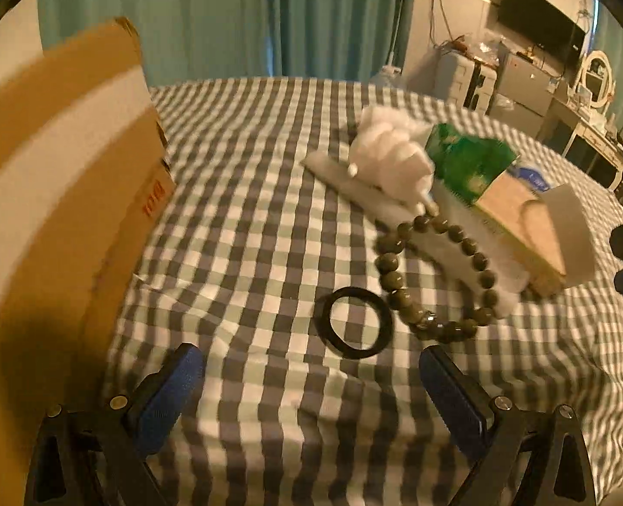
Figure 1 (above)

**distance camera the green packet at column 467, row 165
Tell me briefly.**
Somewhere near 6.1 in.

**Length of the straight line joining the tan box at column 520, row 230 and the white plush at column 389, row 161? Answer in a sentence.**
I get 4.2 in.

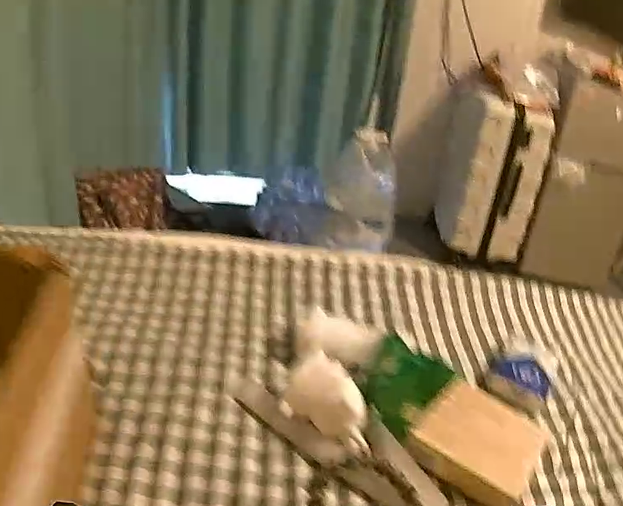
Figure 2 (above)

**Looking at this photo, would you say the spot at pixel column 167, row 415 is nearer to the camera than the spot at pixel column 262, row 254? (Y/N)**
Y

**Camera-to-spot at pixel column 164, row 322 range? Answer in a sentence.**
The camera is 17.2 in from the spot at pixel column 164, row 322.

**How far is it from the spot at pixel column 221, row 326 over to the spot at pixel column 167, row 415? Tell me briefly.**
Best guess: 4.2 in.

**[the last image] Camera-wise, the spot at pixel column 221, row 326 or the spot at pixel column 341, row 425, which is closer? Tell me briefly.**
Going with the spot at pixel column 341, row 425.

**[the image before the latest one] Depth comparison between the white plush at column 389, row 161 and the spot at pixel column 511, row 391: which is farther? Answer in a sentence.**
The white plush at column 389, row 161 is deeper.

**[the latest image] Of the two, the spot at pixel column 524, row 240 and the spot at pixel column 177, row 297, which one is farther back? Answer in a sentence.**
The spot at pixel column 524, row 240 is more distant.

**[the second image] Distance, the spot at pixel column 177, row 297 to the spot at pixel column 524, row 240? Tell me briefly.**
approx 61.0 in

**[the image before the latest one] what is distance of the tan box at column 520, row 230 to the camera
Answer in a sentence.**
Its depth is about 5.6 in.

